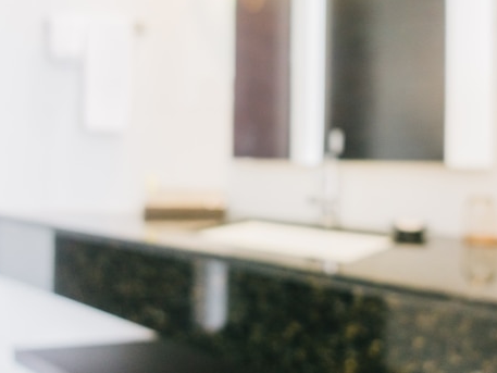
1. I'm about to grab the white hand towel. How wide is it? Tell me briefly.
Around 15 cm across.
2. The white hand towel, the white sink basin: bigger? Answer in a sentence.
The white sink basin is the larger one.
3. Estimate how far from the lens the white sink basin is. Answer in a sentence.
The depth is 228 cm.
